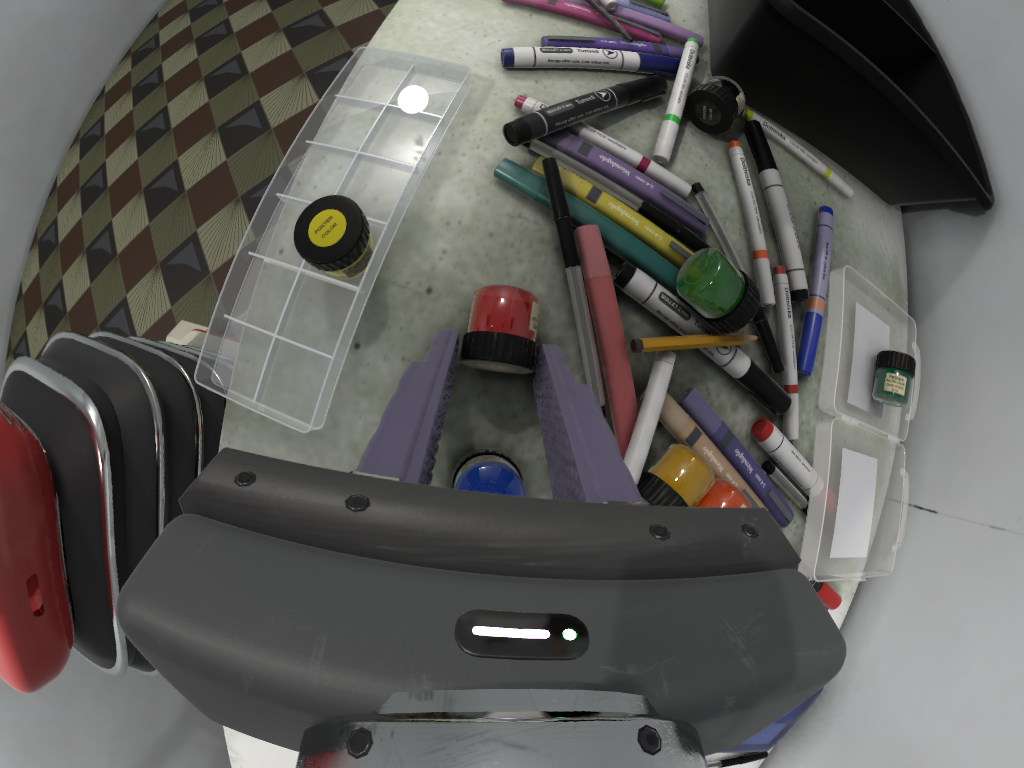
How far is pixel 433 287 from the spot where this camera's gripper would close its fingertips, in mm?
54

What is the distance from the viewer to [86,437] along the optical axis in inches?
10.47

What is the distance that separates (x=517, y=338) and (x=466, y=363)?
0.032 m

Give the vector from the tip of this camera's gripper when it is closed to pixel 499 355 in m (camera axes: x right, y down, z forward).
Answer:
(0.002, 0.000, -0.026)

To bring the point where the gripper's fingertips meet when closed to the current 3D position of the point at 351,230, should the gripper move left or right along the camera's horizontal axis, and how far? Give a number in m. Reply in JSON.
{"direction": "left", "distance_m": 0.068}

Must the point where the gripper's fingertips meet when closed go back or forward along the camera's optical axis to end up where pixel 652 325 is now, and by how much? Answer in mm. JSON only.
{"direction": "forward", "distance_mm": 20}

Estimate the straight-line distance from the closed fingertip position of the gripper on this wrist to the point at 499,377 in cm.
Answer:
1.4

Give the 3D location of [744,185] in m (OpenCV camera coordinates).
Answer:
(0.160, -0.137, 0.228)

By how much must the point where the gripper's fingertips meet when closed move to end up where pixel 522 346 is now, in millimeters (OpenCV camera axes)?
(12, -4, -22)

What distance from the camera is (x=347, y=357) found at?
8.27 inches

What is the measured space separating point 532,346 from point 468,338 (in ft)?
0.098

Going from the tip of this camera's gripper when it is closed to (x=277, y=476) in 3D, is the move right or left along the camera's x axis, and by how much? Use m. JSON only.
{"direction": "left", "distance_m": 0.038}

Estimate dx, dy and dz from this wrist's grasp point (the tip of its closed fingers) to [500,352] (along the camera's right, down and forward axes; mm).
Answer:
(2, -1, -26)

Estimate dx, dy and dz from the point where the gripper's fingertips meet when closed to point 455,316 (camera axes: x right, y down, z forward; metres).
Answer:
(-0.023, -0.024, 0.009)

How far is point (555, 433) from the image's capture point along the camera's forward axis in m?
0.145

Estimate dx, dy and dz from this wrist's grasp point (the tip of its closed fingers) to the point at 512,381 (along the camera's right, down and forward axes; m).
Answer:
(0.008, 0.011, 0.011)

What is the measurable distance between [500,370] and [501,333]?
3.1cm

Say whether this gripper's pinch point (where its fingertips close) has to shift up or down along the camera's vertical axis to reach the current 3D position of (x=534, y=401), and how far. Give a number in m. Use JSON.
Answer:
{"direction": "down", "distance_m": 0.022}

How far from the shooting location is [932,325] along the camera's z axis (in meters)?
0.232

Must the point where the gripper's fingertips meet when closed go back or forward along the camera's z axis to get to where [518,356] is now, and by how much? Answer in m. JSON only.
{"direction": "back", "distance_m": 0.024}
